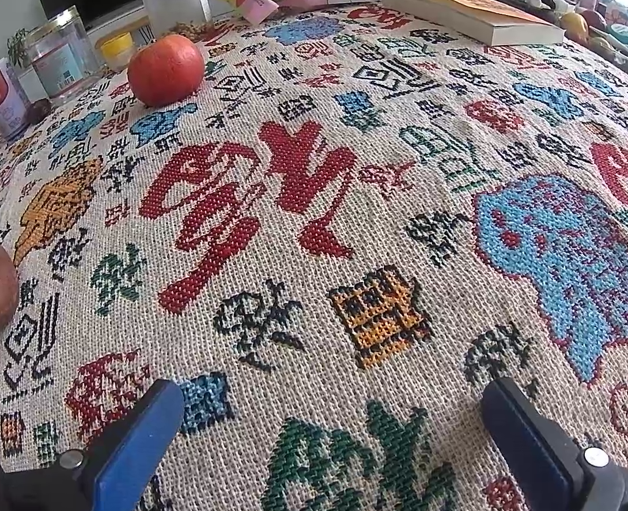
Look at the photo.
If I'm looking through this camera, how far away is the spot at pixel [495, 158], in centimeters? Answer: Its depth is about 17.2 centimeters.
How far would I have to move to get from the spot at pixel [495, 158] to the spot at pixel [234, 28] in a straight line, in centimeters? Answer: 39.1 centimeters
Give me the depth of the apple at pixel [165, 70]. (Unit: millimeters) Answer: Depth: 242 millimeters.
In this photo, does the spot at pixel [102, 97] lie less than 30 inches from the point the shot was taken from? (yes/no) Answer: yes
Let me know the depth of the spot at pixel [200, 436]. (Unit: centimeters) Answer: The camera is 10.9 centimeters from the spot at pixel [200, 436].
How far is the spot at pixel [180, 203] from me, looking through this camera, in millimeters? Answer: Somewhere near 184 millimeters.
